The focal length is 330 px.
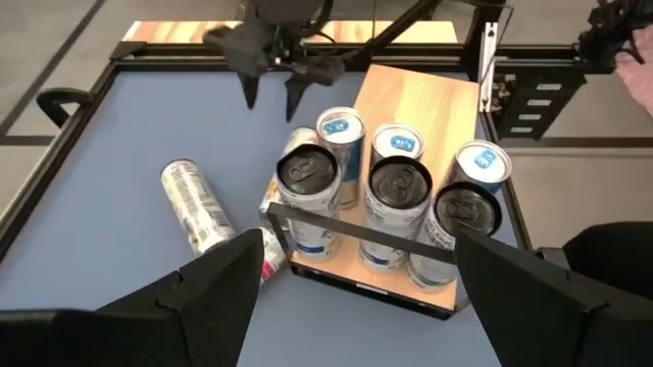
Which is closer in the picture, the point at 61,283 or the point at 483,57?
the point at 61,283

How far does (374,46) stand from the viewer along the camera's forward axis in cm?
66.5

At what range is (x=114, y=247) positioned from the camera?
1.546ft

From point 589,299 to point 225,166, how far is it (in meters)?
0.542

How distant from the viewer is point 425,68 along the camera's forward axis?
0.689m

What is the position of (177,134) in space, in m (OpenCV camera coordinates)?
(-0.276, -0.093, 0.596)

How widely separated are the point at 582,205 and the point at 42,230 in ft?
5.979

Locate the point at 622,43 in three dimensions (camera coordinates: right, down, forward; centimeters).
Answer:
(62.0, -30.0, 69.2)

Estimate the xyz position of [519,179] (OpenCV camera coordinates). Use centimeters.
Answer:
(89.0, -2.5, 153.8)

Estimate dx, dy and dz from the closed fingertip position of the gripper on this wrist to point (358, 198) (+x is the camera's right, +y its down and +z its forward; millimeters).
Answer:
(29, -1, 342)

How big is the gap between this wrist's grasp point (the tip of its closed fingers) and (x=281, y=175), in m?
0.188

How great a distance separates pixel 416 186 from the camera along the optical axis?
0.284 metres

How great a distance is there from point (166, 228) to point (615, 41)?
0.943 m

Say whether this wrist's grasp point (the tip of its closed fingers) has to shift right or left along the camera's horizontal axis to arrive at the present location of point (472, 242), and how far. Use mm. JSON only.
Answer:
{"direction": "right", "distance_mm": 31}

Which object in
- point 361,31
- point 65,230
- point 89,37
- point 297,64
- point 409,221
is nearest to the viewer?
point 409,221

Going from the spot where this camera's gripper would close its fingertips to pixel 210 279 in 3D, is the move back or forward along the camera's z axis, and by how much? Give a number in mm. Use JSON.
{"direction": "back", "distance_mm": 40}

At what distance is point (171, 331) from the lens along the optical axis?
0.056m

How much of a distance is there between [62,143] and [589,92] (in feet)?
7.906

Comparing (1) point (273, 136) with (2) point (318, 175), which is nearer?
(2) point (318, 175)

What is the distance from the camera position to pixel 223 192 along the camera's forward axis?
1.719 ft

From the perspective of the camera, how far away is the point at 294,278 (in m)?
0.444

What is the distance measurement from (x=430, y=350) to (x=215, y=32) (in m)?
0.469

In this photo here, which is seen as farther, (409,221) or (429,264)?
(429,264)

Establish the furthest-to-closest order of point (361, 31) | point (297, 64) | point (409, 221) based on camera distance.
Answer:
point (361, 31), point (297, 64), point (409, 221)

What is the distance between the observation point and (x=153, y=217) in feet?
1.635

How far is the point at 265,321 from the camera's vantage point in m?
0.413

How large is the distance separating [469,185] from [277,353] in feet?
0.964
